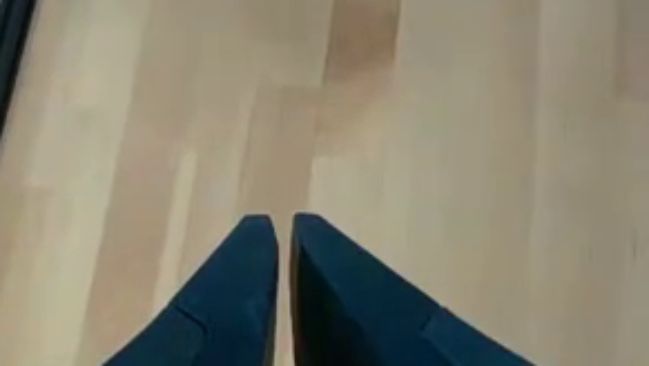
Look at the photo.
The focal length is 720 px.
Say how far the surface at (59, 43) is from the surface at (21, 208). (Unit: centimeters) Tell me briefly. The surface at (59, 43) and the surface at (21, 208) are 13.4 centimeters apart.
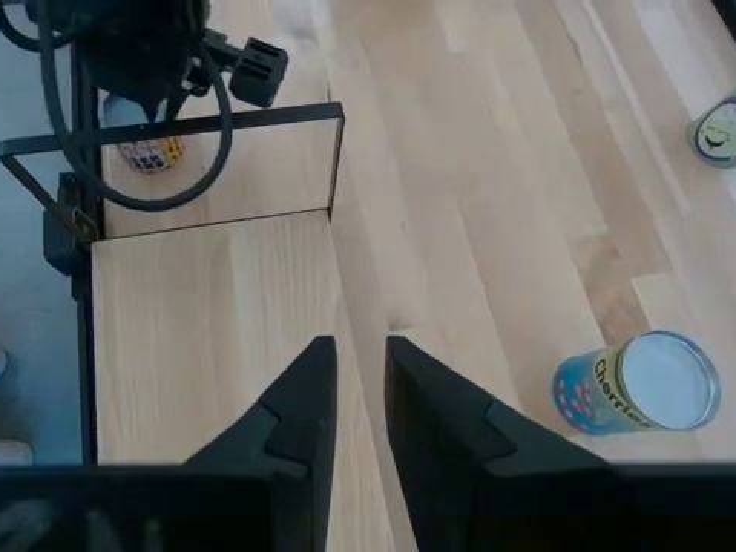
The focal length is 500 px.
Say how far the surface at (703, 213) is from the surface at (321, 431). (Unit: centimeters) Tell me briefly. The surface at (703, 213) and the surface at (321, 431) are 57.6 centimeters apart.
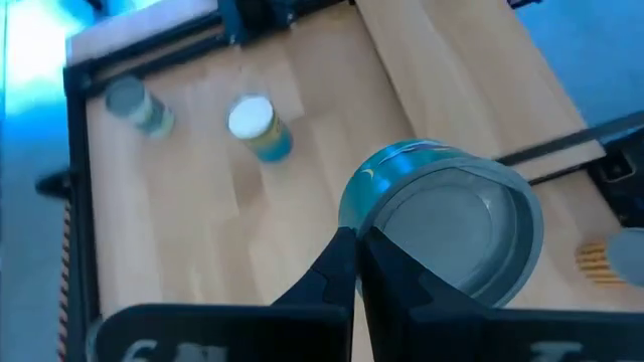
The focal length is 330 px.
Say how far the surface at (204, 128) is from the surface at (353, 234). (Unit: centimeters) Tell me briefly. The surface at (204, 128) and the surface at (353, 234) are 50.9 centimeters apart.
